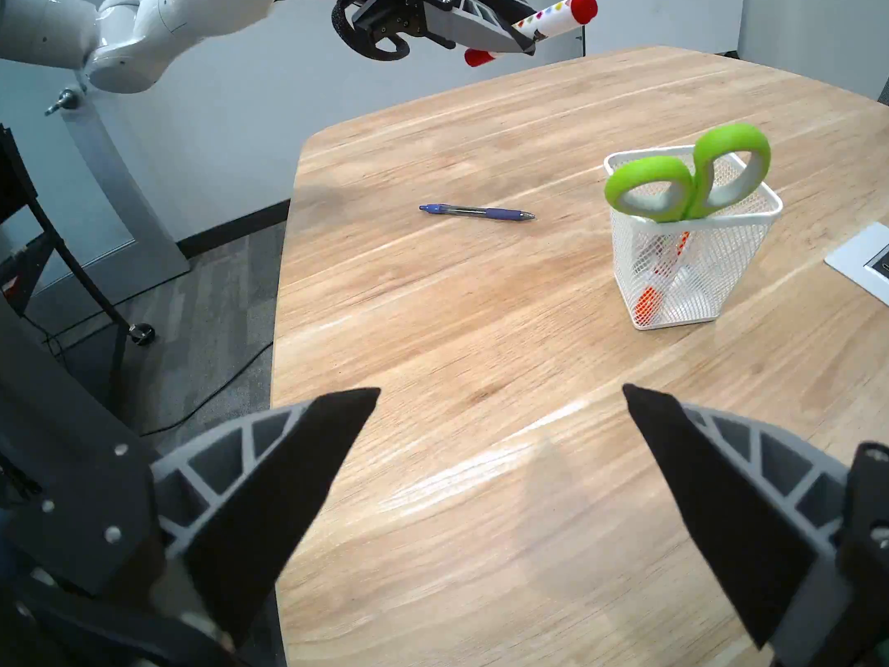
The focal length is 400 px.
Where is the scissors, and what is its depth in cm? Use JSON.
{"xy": [688, 196], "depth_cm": 20.0}
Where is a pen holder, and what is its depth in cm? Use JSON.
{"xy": [678, 270], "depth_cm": 25.6}
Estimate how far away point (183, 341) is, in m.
1.456
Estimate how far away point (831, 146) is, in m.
0.497
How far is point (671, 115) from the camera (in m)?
0.616
